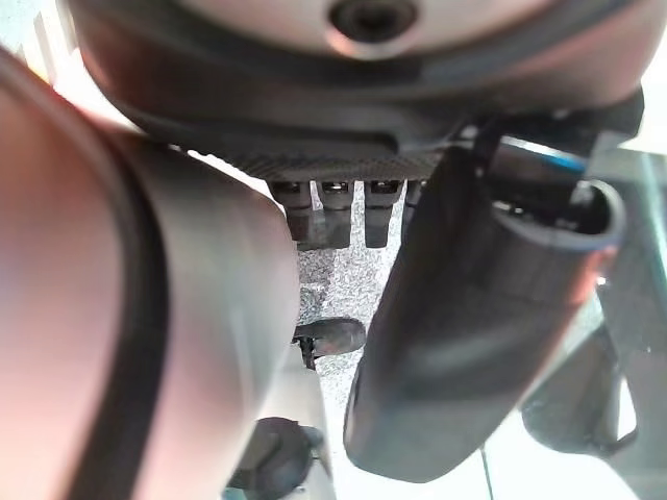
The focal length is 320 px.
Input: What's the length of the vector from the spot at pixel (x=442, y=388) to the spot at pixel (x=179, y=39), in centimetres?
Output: 7.8cm
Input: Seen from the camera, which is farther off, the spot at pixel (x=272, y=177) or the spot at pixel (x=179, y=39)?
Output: the spot at pixel (x=272, y=177)
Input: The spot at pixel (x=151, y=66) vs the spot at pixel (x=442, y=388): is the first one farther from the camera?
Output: no
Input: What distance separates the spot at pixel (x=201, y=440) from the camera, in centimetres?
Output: 6.8cm
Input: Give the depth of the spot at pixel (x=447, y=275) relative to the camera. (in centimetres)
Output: 6.1cm
